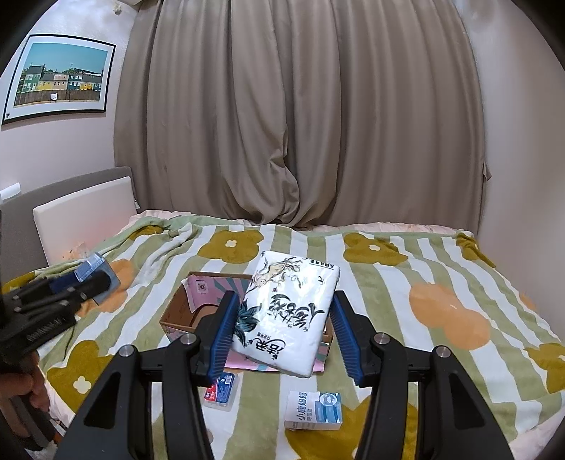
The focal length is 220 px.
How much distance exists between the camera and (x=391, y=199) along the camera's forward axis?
1.03m

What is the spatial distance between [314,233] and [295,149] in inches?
15.88

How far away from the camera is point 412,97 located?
808 millimetres

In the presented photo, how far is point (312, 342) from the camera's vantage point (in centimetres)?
9.3

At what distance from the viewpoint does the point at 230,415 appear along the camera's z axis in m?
0.26

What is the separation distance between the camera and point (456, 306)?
403mm

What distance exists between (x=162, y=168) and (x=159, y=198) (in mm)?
191

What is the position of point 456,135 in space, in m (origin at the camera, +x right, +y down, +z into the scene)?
(0.937, -0.528, 0.823)

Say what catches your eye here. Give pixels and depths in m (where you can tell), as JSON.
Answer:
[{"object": "white tissue pack", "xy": [286, 315], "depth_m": 0.102}, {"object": "headboard", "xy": [22, 222]}, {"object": "blue carton", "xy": [93, 271]}]

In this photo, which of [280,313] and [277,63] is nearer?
[280,313]

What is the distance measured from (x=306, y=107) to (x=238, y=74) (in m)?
0.38

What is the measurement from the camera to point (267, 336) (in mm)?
97

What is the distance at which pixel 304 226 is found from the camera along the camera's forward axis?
1.09 m

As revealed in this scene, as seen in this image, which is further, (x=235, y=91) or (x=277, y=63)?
(x=235, y=91)

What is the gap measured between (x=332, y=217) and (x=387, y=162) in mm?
412

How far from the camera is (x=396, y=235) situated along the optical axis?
2.853 ft

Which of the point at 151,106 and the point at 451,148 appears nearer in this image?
the point at 451,148

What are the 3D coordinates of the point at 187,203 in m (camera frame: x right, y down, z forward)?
(-0.546, -0.159, 1.170)
